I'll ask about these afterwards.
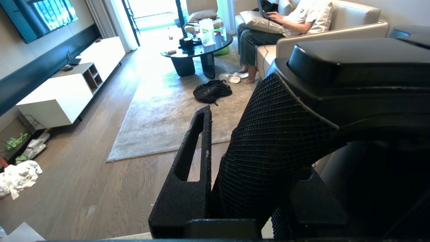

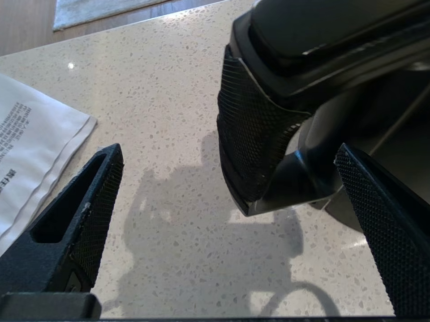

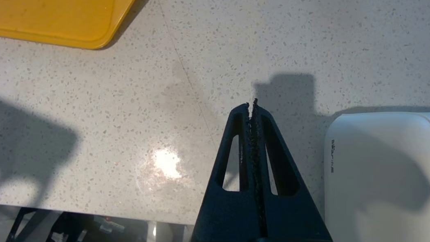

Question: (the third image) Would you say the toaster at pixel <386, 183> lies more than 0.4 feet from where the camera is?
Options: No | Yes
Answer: Yes

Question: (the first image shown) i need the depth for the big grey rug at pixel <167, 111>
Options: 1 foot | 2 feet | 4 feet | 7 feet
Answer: 7 feet

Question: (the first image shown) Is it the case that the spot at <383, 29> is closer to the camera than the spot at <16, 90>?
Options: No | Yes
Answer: Yes

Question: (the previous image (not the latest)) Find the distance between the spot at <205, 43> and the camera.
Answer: 1 foot

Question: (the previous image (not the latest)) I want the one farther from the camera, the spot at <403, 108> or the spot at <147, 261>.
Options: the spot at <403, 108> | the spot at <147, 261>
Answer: the spot at <147, 261>

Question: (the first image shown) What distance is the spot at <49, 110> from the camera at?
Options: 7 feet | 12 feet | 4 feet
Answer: 7 feet

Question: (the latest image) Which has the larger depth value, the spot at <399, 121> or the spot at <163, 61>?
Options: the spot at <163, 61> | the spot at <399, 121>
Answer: the spot at <163, 61>

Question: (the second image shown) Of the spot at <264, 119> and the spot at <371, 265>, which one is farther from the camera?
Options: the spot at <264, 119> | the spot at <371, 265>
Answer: the spot at <371, 265>

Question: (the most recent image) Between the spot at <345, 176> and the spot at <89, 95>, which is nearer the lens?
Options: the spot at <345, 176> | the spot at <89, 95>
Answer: the spot at <345, 176>

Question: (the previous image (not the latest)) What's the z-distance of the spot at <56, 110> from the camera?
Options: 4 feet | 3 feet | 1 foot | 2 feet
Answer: 1 foot

